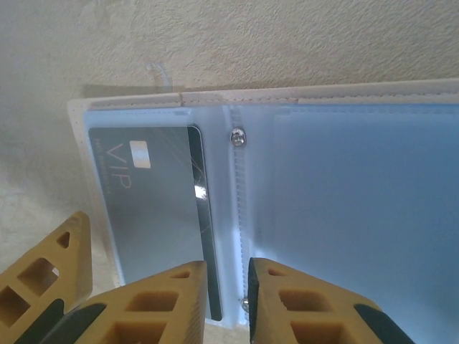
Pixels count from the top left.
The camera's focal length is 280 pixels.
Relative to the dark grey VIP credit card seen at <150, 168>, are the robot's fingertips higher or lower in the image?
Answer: lower
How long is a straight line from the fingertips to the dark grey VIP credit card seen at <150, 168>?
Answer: 5.0 cm
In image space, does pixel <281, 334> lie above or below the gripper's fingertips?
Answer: below
